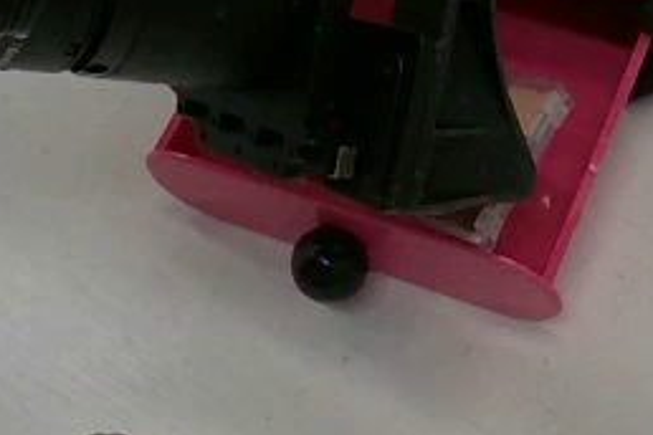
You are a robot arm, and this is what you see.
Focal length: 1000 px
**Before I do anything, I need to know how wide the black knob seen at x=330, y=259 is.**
1.1 inches

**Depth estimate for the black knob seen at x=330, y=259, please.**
14.8 inches

